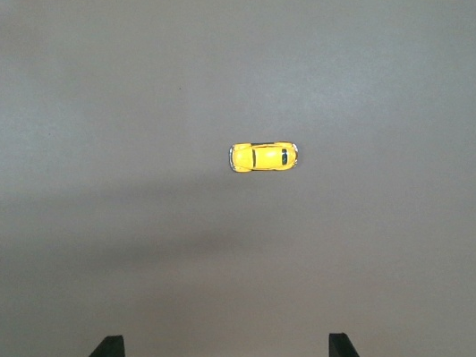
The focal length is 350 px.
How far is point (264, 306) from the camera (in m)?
0.66
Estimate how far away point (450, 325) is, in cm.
65.3
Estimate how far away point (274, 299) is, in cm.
65.3
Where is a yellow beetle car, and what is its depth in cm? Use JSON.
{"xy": [277, 156], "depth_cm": 59.0}
